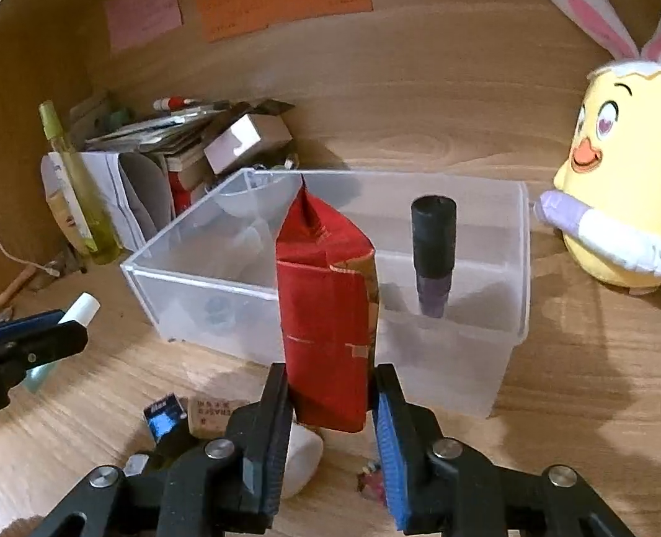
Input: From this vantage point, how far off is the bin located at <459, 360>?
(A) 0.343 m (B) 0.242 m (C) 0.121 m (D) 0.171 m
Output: (D) 0.171 m
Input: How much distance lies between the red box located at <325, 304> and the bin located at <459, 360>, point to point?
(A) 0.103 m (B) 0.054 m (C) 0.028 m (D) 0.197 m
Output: (A) 0.103 m
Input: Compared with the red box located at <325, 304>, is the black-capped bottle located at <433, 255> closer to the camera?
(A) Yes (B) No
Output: (B) No
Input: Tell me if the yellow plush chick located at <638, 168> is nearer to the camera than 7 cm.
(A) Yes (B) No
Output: (B) No
